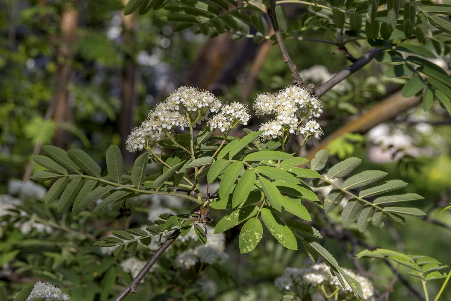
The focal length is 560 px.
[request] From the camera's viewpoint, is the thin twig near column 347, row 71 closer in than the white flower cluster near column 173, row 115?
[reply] no
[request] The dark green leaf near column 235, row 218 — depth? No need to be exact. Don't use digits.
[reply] forty-eight centimetres
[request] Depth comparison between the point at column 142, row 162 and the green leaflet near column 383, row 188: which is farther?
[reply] the green leaflet near column 383, row 188
